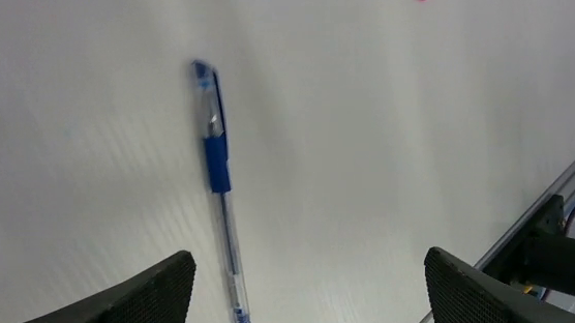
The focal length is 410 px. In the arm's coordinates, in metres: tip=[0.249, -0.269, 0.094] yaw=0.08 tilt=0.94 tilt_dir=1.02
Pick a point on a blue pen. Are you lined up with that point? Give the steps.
Blue pen: at (214, 126)
Where the gripper would land if lowered vertically: (204, 220)
Offset right in the image ≈ 0.004 m
Offset up in the image ≈ 0.049 m
Image right, in the arm's axes = (cos(yaw), sin(yaw)) = (cos(0.08), sin(0.08)) = (0.997, 0.080)
Image up, in the arm's axes = (-sin(yaw), cos(yaw)) = (-0.080, 0.997)
Move = offset right · image right + offset up · image up = 0.004 · (0.997, 0.080) + 0.049 · (-0.080, 0.997) = (0.000, 0.049) m
Target = tip + move = (0.249, -0.269) + (0.000, 0.049) = (0.249, -0.220) m
Length of the move = √(0.000² + 0.049²) = 0.049 m
Lined up (within 0.02 m)? 0.049 ≥ 0.02, so no
